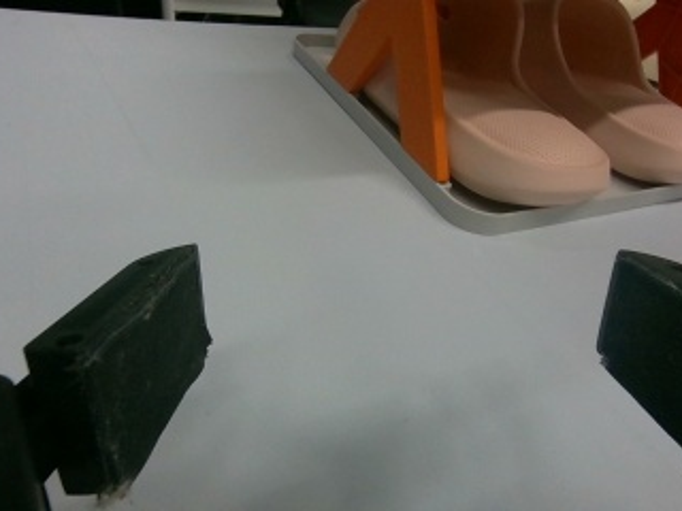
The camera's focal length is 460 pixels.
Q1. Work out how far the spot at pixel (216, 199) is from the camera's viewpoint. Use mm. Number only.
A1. 214

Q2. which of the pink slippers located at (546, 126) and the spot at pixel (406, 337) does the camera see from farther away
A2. pink slippers located at (546, 126)

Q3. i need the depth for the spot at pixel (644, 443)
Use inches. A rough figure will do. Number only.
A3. 6

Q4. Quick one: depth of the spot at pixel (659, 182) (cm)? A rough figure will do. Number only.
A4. 27

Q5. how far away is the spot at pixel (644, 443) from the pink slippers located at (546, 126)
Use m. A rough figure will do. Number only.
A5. 0.16

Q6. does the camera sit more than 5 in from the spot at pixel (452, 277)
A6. yes

